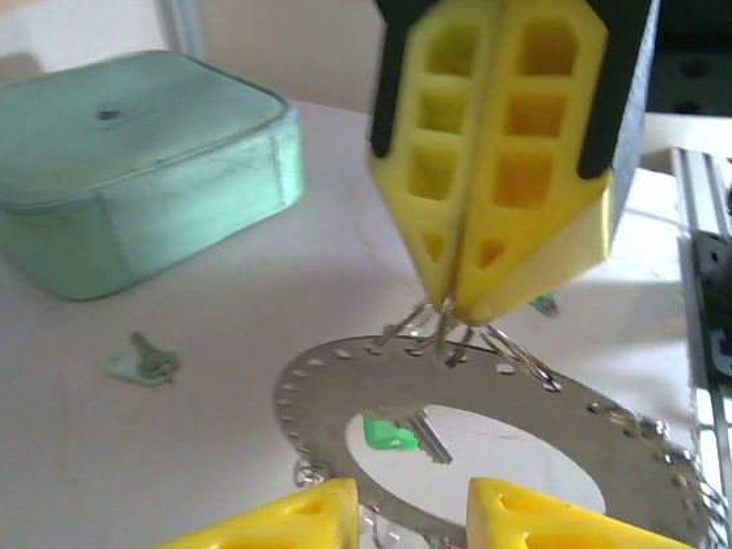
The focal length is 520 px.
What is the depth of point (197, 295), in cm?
41.0
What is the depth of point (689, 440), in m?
0.34
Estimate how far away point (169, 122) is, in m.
0.43
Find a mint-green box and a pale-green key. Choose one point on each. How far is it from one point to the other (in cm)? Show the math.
Mint-green box: at (128, 170), depth ≈ 37.4 cm
Pale-green key: at (142, 363), depth ≈ 35.4 cm
Offset in the image plane ≈ 14.0 cm
Depth offset = 37.4 − 35.4 = 2.0 cm
Straight-line distance = √(offset in the image plane² + depth offset²) = √(14.0² + 2.0²) = 14.1 cm
